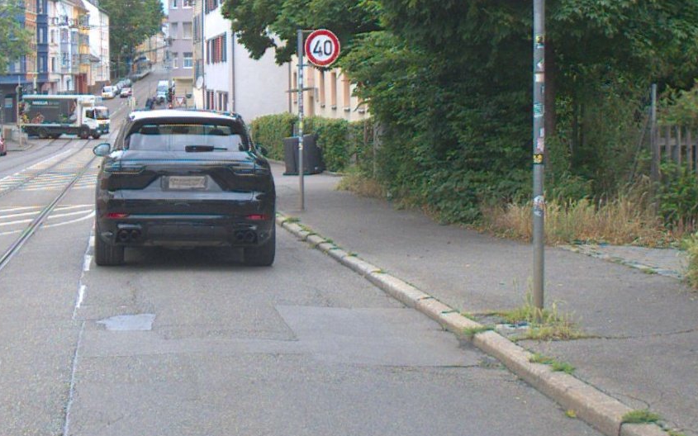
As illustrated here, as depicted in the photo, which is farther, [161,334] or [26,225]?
[26,225]

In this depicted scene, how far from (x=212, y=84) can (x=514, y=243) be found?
6328 cm

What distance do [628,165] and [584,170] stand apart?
54 centimetres

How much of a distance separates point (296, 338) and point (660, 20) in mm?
8409

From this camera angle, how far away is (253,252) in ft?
46.5

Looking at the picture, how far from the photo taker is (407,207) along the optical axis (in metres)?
22.2

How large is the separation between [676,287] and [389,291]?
261 centimetres

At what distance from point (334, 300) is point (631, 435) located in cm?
539

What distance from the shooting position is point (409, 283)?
1257 cm

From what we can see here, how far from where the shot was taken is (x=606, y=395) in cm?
764

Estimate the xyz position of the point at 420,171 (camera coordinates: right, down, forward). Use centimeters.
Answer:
(116, -73, 2190)

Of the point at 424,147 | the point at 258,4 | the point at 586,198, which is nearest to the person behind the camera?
the point at 586,198

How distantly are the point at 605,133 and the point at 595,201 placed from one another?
2153mm

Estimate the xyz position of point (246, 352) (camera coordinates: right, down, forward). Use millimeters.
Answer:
(-678, 845, 8877)

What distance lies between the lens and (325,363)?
8.72m

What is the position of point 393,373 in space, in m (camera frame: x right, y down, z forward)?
(0.27, 0.93, 8.53)

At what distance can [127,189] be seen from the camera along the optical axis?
13.6m

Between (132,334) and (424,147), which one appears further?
(424,147)

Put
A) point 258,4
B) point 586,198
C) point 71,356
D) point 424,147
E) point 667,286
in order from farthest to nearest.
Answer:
point 258,4
point 424,147
point 586,198
point 667,286
point 71,356

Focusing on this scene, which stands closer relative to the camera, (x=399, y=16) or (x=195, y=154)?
(x=195, y=154)

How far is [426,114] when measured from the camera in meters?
19.6

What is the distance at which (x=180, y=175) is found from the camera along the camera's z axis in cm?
1342

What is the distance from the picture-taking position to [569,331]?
9.50 meters
